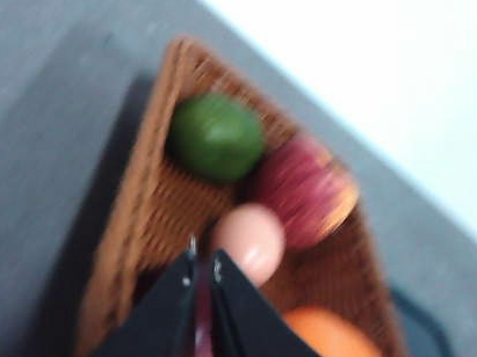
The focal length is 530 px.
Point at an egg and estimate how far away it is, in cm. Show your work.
Pixel: (247, 243)
Edges: (225, 216), (279, 262)
Apparent size = √((279 - 225)² + (262 - 216)²) = 71 px
Real size ≈ 4.1 cm
Depth = focal length × real size / apparent size = 530 × 4.1 / 71 = 30.6 cm
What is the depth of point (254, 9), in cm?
72.3
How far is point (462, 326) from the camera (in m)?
0.554
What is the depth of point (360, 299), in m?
0.338
